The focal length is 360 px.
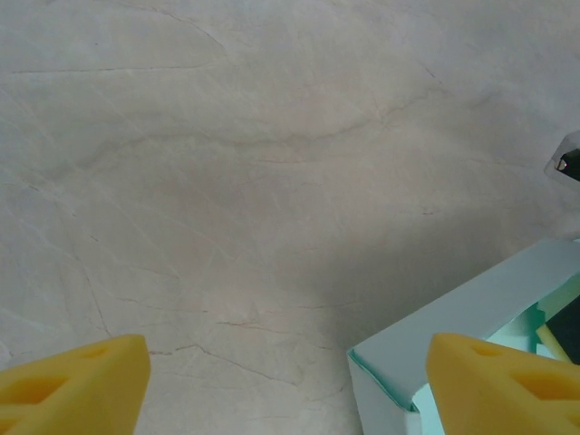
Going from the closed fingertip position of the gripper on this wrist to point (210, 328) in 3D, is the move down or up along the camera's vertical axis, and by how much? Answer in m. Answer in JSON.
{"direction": "down", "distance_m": 0.023}

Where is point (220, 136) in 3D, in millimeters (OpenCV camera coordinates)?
(-39, -50, 215)

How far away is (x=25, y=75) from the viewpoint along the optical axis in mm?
190

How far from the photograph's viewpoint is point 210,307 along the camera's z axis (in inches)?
7.55

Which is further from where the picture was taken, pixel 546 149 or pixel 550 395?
pixel 546 149

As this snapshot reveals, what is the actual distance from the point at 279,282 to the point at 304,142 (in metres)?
0.091

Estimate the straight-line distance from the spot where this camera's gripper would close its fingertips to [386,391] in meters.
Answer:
0.074

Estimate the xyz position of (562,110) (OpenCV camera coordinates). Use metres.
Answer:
(0.248, -0.097, 0.315)

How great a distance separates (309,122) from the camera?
23.6 centimetres

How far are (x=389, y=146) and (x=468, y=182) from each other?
0.069m

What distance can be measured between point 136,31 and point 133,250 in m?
0.134

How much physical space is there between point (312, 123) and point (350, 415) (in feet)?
0.588

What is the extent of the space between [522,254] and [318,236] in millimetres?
125

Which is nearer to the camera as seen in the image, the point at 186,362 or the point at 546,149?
the point at 186,362

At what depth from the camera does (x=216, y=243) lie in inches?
7.89

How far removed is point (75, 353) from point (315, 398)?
0.498ft

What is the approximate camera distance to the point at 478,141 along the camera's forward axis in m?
0.276

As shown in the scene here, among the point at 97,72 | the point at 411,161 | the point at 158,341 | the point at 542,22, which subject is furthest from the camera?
the point at 542,22

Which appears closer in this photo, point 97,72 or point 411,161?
point 97,72

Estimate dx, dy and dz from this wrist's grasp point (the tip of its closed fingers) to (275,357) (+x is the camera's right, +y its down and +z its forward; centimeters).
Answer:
(-0.6, 4.1, 10.3)

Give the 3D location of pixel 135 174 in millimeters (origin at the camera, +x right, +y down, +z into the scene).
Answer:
(-82, -24, 196)

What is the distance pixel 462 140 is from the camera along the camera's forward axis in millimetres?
272

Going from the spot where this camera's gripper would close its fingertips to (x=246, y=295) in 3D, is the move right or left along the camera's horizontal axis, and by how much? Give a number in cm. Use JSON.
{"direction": "left", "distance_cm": 2.2}

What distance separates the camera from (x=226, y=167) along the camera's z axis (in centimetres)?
21.2

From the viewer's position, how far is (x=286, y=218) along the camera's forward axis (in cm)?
21.6

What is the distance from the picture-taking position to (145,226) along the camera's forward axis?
0.191 metres

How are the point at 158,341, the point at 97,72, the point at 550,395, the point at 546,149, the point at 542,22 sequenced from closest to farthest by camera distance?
the point at 550,395 → the point at 158,341 → the point at 97,72 → the point at 546,149 → the point at 542,22
